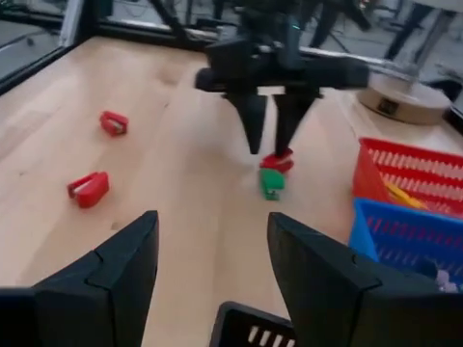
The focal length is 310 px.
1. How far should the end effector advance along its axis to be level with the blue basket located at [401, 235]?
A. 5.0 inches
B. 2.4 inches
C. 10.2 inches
A
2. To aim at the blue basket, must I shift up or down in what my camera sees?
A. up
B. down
B
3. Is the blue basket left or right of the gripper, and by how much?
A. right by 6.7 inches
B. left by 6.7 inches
A
